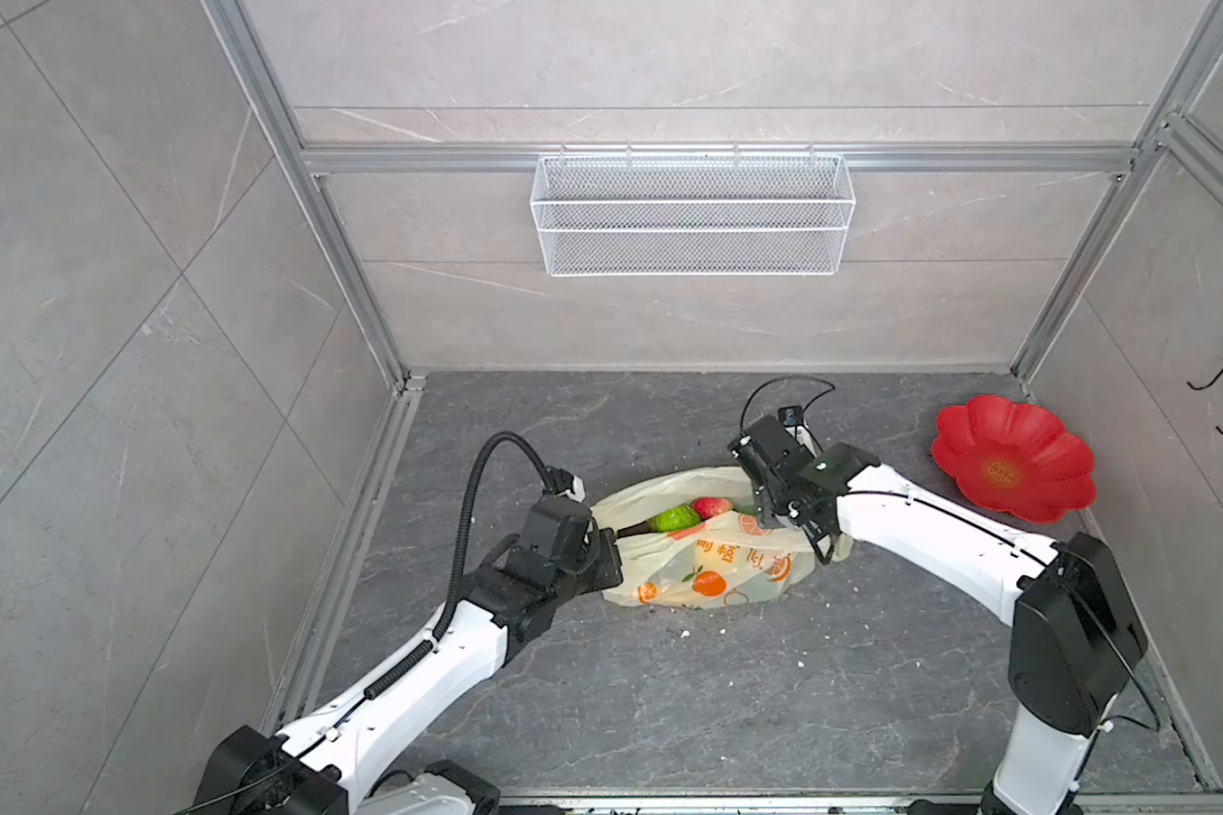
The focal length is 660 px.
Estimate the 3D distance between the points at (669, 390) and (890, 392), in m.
0.407
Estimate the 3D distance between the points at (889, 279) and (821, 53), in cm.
40.1
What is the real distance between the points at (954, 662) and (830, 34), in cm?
83.4
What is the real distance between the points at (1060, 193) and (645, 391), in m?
0.735
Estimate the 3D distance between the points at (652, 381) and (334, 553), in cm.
60.0
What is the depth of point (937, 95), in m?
0.887
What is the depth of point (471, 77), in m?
0.861
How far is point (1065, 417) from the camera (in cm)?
113.3
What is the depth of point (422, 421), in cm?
116.5
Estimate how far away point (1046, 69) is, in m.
0.866
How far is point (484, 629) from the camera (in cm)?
55.8
